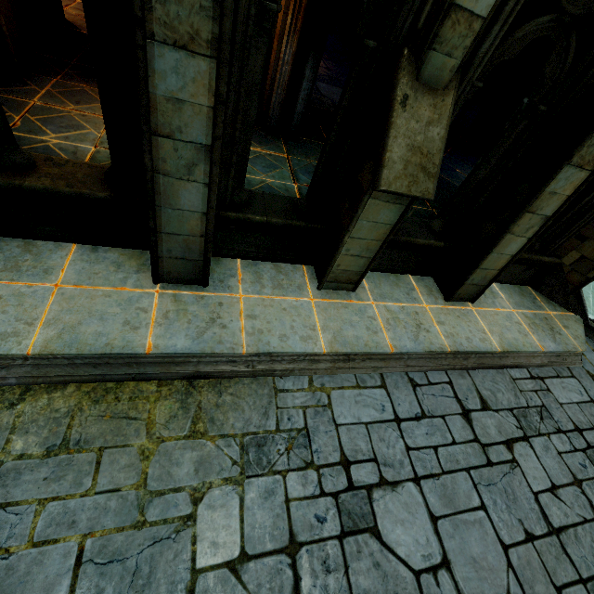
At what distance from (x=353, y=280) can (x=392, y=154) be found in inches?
82.5

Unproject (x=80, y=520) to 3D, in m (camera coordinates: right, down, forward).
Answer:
(-1.92, 1.97, 2.63)

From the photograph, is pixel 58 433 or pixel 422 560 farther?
pixel 422 560

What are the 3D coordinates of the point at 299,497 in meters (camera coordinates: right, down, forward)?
(0.03, 2.18, 3.22)

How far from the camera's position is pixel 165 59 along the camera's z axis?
2.47 meters

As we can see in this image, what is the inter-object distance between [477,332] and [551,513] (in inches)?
104

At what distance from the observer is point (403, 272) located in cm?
582

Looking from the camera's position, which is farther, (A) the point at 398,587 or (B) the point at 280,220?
(B) the point at 280,220

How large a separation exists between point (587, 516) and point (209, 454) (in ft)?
16.8

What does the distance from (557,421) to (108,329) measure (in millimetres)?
6929

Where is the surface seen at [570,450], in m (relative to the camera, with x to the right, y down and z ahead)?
(4.28, 2.41, 4.65)

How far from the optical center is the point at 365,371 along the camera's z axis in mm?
4469

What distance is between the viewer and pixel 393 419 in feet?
13.6

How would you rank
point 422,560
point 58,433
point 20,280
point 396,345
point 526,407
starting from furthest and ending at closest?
1. point 526,407
2. point 396,345
3. point 20,280
4. point 422,560
5. point 58,433

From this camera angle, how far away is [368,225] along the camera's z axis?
13.1 feet

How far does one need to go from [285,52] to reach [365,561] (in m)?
7.95

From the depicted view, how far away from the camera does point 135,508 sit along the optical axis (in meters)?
2.79

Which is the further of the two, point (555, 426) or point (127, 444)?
point (555, 426)

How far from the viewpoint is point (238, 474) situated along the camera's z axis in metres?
3.19

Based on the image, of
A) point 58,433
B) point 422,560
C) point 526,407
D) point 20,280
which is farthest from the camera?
point 526,407

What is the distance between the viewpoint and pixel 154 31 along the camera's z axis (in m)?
2.34

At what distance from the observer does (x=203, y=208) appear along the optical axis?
3451mm

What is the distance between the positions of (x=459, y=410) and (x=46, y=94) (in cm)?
868
